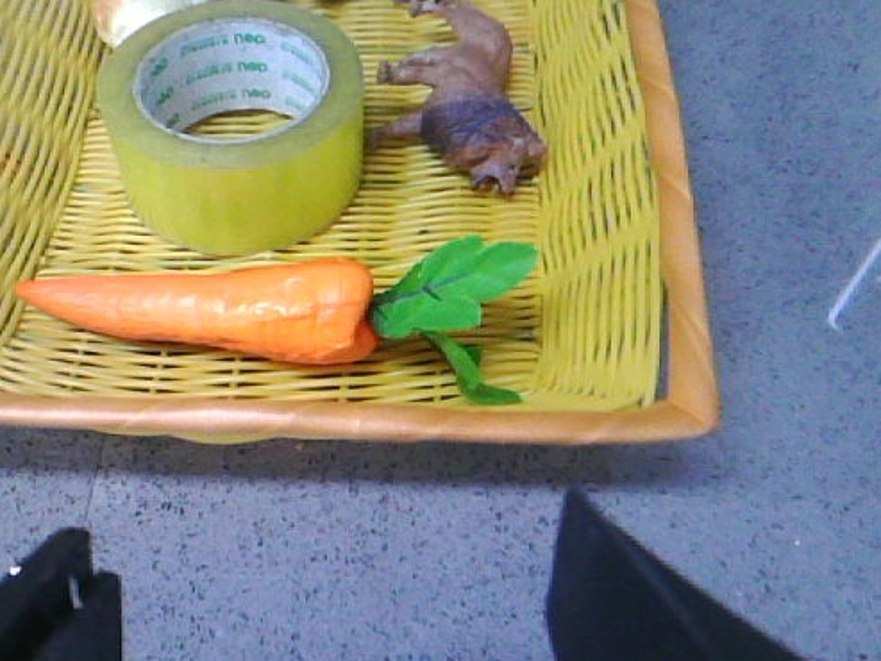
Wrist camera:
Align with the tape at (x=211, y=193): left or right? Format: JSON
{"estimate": "left"}
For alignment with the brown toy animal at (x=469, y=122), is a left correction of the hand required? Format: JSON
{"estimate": false}
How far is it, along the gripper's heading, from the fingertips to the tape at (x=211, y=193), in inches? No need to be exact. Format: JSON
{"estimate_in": 10}
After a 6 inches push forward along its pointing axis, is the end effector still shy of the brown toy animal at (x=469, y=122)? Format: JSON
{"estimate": true}
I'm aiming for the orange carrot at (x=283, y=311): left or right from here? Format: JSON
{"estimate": "left"}
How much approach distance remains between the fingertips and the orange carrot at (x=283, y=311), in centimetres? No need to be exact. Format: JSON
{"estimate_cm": 19}
